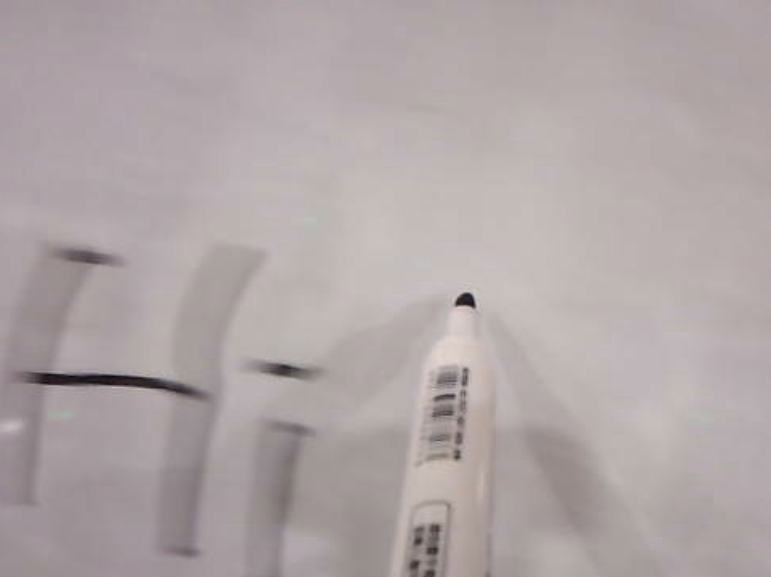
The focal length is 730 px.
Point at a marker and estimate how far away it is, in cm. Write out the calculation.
Position in the image: (437, 526)
Opposite edges: (399, 527), (490, 536)
Apparent size = √((490 - 399)² + (536 - 527)²) = 91 px
Actual size ≈ 1.4 cm
Depth = focal length · actual size / apparent size = 730 · 1.4 / 91 = 11.2 cm
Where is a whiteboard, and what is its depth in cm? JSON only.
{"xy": [741, 320], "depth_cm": 16.7}
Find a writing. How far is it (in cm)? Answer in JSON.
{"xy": [147, 385], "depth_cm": 19.6}
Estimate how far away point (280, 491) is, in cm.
20.0
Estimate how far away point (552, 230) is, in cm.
16.7
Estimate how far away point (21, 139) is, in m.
0.18
